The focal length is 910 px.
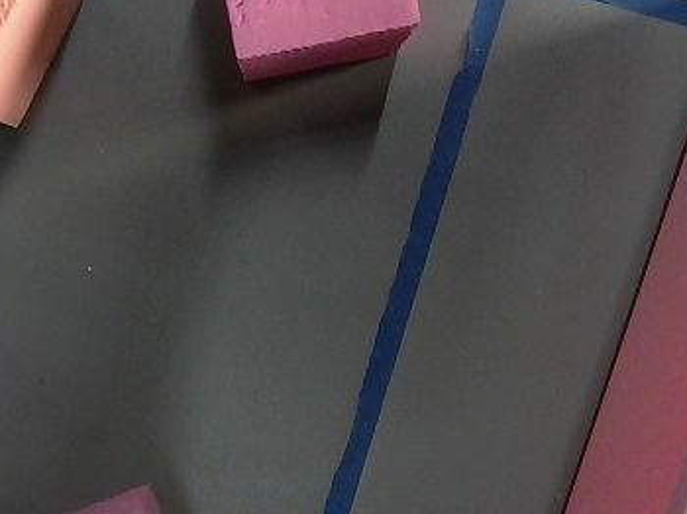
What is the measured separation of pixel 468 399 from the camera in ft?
1.166

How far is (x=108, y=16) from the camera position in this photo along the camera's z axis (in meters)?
0.337

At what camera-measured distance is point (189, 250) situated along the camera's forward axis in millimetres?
345

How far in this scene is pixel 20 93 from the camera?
1.046ft

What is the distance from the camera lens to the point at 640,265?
356 mm

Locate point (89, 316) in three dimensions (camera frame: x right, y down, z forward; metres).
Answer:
(-0.098, 0.023, 0.345)

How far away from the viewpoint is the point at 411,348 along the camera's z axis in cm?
35.3

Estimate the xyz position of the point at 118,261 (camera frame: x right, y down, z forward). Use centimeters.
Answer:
(-8.7, 0.2, 34.4)

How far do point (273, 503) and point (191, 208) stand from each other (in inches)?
4.67

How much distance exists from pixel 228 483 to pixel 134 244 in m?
0.100

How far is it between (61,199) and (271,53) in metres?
0.110

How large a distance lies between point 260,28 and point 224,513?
0.612 ft

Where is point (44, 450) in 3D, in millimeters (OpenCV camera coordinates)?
(-116, 75, 348)

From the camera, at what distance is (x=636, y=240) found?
35.5 cm

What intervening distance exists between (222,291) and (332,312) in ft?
0.141

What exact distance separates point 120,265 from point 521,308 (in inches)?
6.07

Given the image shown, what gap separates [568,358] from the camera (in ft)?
1.169

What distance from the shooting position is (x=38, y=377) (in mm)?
346
